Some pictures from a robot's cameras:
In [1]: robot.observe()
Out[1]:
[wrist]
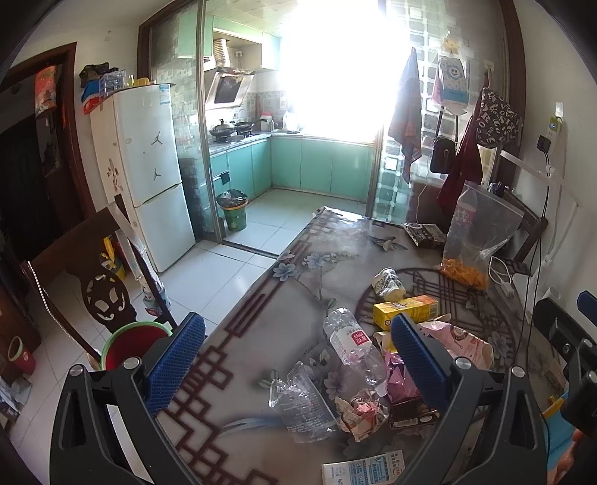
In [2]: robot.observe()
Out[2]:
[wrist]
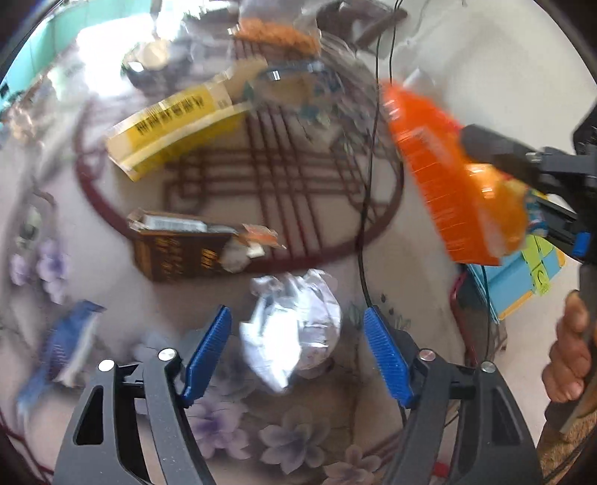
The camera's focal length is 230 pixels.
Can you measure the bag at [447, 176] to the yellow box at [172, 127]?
0.19 m

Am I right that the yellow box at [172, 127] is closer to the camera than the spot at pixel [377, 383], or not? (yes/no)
Yes

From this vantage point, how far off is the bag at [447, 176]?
0.08 m

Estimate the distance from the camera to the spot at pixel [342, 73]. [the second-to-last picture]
2.28 m

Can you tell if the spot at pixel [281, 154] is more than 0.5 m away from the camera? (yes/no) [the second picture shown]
No

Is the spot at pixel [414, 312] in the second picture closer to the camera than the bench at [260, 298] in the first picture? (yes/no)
Yes

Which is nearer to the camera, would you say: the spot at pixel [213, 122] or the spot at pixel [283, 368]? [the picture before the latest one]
The spot at pixel [283, 368]

